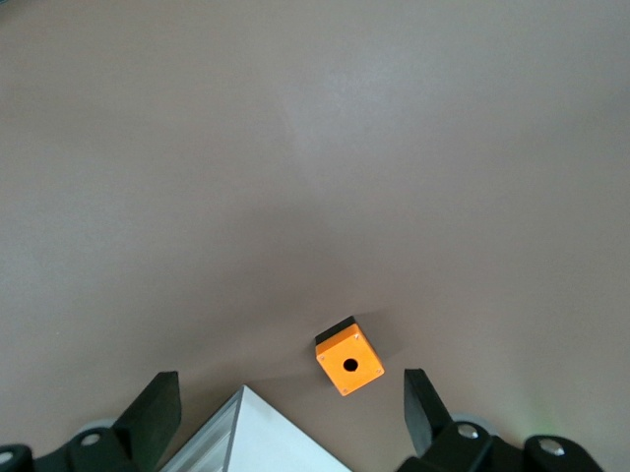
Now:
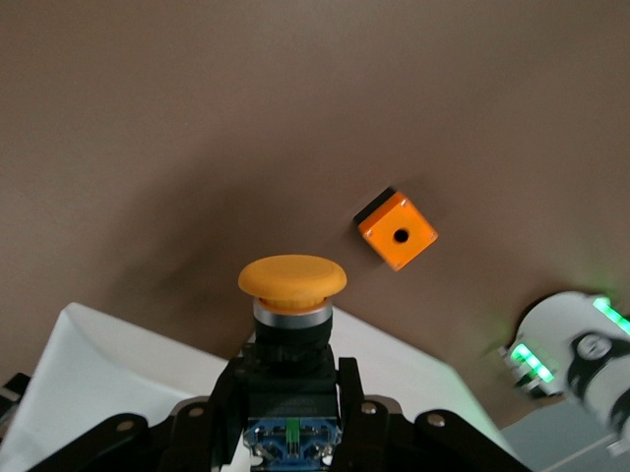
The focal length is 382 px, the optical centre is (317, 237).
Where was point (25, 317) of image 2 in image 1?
[0, 367]
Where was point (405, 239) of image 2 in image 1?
[353, 368]
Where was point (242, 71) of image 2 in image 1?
[241, 200]
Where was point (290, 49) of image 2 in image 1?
[284, 191]
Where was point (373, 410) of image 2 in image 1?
on the gripper
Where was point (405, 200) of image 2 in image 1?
[358, 333]
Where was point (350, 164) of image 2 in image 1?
[319, 291]
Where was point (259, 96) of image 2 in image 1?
[251, 222]
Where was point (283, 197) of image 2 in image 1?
[256, 307]
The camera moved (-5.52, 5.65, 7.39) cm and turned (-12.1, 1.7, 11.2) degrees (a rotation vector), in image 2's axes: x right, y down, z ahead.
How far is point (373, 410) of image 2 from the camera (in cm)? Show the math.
Same point in image 1: it moves with the camera, so can't triangulate
Depth by eye ~ 11.4 cm
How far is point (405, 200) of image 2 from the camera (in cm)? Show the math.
Same point in image 1: (358, 333)
Lens distortion: small
With the camera's turn undone = (358, 333) rotated by (12.1, -1.7, -11.2) degrees = (355, 242)
Disparity in x = 355 - 405 = -50 px
Pixels from centre = 355 - 317 = 38 px
Depth = (focal length * move right - pixels from centre * move ahead) / disparity = (382 * (-5.52) - 38 * 7.39) / (-50) = (-2108.64 - 280.82) / (-50) = -2389.46 / (-50) = 47.8 cm
